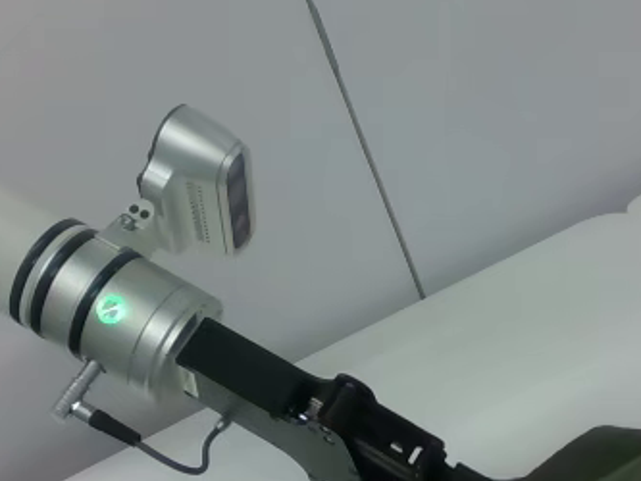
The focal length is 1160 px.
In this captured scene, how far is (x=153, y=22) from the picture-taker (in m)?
0.812

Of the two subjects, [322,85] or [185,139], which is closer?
[185,139]

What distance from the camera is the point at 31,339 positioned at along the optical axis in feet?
2.762

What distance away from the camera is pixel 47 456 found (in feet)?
2.842

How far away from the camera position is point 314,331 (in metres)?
0.907

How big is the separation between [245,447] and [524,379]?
0.194 meters

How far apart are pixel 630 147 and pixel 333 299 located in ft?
0.868

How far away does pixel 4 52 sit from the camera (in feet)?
2.593

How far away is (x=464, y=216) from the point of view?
0.915m

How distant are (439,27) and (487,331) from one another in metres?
0.235

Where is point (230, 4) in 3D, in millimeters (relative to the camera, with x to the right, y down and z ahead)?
(-63, -164, 823)

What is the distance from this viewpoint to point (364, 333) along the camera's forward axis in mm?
875

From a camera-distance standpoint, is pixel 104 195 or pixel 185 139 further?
pixel 104 195

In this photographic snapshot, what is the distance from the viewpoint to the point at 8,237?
1.734 ft

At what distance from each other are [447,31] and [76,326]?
0.450 meters

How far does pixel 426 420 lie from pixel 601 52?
0.361m

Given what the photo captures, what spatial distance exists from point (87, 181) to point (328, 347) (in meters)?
0.218

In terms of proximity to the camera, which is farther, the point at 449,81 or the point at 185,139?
the point at 449,81

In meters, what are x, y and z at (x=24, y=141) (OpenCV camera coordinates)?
(-0.205, -0.068, 0.810)

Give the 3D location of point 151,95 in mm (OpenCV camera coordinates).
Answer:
(-119, -102, 826)

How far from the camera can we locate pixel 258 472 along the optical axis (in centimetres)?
72.6
